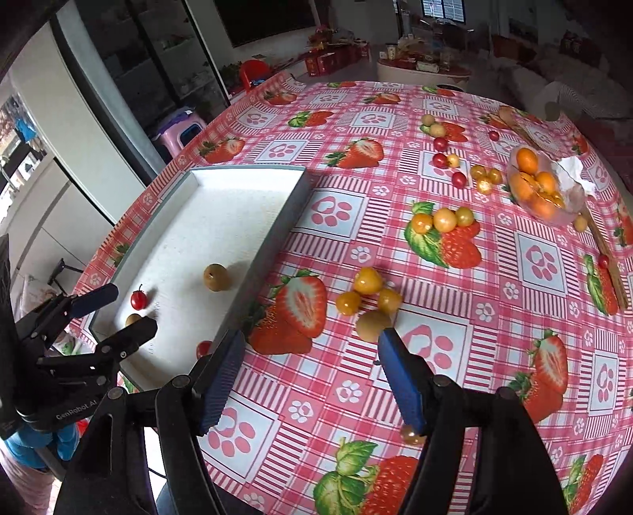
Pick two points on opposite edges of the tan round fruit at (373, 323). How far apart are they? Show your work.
True size ~ 2.6 cm
Opposite edges: (360, 338), (384, 312)
Size in the image = sqrt((384 - 360)**2 + (338 - 312)**2) = 35 px
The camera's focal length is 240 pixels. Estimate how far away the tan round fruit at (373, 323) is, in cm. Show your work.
Distance from the camera = focal length * true size / size in the image = 240 * 2.6 / 35 = 17.8 cm
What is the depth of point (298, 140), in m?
0.370
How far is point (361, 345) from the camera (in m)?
0.186
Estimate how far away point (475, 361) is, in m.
0.154
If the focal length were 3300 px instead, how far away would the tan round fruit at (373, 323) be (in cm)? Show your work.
Distance from the camera = focal length * true size / size in the image = 3300 * 2.6 / 35 = 245.1 cm
